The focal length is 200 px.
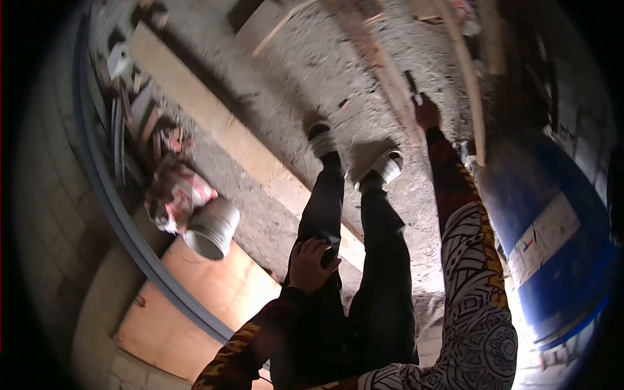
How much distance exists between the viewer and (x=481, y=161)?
2.210ft

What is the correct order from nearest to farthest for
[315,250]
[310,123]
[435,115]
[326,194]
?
[435,115], [315,250], [326,194], [310,123]

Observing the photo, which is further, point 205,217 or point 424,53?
point 205,217

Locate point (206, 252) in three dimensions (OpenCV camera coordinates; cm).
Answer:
(-70.7, 36.1, 108.5)

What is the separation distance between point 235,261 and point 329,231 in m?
1.13

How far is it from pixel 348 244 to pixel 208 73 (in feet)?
3.84

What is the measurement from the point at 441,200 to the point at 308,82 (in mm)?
651

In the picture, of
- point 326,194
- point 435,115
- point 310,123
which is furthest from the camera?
point 310,123

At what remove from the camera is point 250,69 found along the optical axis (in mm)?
666

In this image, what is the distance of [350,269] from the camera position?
1.56m

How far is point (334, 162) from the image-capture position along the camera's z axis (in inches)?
32.80

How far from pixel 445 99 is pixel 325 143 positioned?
54.5 centimetres

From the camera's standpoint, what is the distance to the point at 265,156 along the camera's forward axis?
0.83 m

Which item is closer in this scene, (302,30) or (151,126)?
(302,30)

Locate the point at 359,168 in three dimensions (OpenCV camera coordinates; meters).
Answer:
(0.190, -0.125, 0.914)

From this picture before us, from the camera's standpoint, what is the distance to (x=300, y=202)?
97.9 centimetres

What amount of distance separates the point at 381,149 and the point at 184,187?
1.05m

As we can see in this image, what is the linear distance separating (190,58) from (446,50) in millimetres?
1104

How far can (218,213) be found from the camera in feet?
3.63

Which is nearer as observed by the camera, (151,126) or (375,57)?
(375,57)

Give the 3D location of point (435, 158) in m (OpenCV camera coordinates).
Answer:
(0.235, -0.075, 0.348)

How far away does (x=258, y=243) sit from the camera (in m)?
1.50

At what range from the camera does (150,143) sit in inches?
34.43
